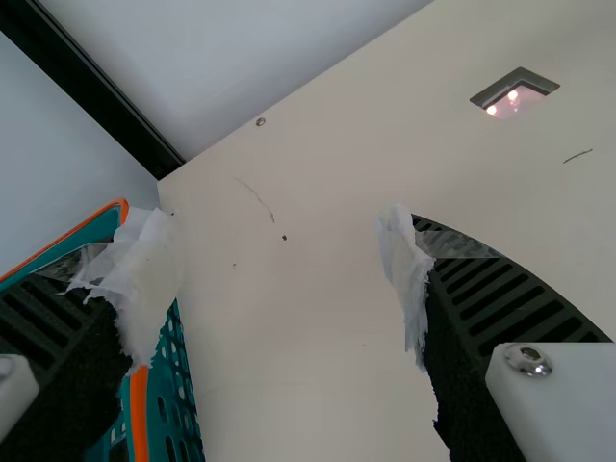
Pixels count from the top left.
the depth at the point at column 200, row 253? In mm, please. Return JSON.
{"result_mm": 413}
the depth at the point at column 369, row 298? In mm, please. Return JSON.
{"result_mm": 306}
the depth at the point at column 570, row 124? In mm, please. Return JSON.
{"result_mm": 323}
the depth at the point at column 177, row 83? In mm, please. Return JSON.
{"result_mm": 511}
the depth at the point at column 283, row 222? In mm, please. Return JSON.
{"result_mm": 389}
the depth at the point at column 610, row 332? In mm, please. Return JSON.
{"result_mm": 228}
